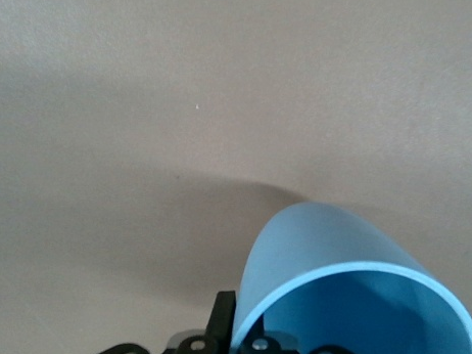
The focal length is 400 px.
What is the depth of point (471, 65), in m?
0.22
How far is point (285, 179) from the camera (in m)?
0.23
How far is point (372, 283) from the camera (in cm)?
20.0
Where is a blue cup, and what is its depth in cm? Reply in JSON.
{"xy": [395, 312], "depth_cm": 17.8}
